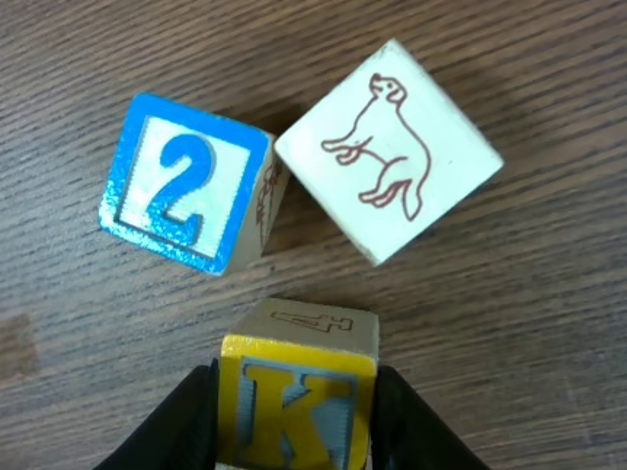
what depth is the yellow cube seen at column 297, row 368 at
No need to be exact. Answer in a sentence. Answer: It's about 87 mm away.
